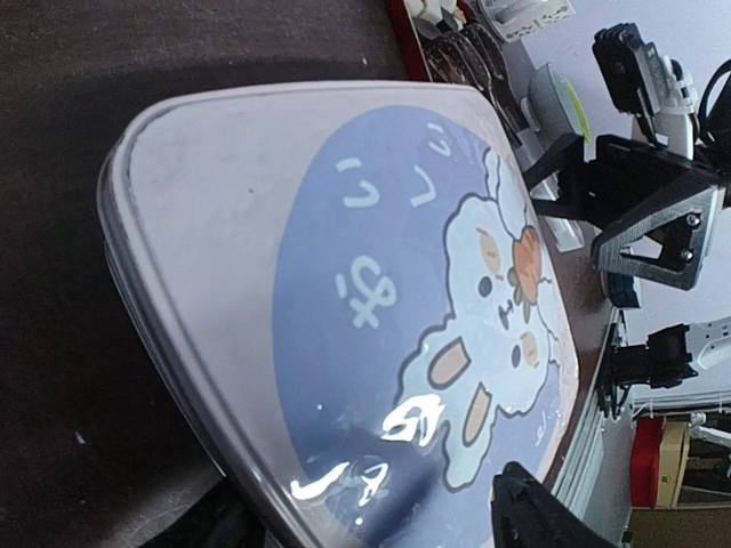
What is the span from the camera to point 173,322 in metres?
0.06

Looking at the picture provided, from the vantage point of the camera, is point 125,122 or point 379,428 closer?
point 379,428

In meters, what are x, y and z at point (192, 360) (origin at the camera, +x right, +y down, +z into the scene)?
(-0.033, 0.013, 0.063)

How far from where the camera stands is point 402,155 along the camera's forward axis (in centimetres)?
11.2

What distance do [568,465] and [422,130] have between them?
40.8cm

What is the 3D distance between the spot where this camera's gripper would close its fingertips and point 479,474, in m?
0.04

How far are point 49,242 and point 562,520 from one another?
0.16 m

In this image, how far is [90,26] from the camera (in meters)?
0.10

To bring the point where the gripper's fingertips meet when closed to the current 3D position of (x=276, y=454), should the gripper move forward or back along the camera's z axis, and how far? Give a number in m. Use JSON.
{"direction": "back", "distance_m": 0.024}

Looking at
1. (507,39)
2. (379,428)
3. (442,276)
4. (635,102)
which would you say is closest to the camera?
(379,428)

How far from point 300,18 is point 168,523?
257 mm

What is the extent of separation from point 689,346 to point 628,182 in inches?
15.27

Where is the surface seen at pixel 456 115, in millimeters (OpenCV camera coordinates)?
(33, -69, 143)

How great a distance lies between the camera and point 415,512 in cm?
8.9

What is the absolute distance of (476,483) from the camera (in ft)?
0.36

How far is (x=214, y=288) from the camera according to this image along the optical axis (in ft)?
0.22

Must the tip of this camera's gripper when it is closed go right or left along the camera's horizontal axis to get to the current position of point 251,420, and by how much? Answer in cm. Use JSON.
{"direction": "left", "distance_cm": 2.4}

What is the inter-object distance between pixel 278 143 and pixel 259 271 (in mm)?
31

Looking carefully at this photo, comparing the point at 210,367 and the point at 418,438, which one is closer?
the point at 210,367

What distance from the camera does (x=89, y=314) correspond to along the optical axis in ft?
0.33

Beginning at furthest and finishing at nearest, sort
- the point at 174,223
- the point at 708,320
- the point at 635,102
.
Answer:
the point at 708,320 > the point at 635,102 > the point at 174,223

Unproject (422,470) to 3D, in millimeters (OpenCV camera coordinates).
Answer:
(12, 49, 93)

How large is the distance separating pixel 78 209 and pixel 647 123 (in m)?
0.29

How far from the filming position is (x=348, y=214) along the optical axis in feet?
0.30

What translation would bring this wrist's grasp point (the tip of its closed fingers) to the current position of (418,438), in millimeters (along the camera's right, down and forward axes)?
(10, -13, 1)

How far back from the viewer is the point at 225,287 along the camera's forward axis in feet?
0.23
